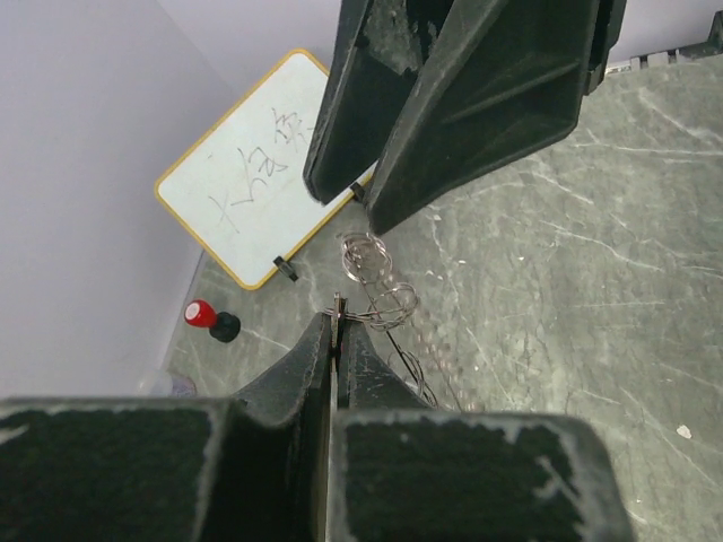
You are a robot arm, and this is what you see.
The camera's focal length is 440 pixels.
Is the separation between the surface at x=623, y=333 and the camera under 60 centimeters? Answer yes or no. Yes.
Is the separation between the surface at x=342, y=124 and the camera under 28 centimeters? Answer yes or no. Yes.
Is the separation between the surface at x=110, y=101 and the camera under 26 centimeters? Answer yes or no. No.
Is the separation between the surface at x=242, y=234 and the camera under 81 centimeters? Answer yes or no. Yes.
Is the separation between the surface at x=644, y=148 and the camera under 34 centimeters? Answer yes or no. No.
Is the separation between the surface at x=536, y=212 and the camera under 80 centimeters? Answer yes or no. Yes.
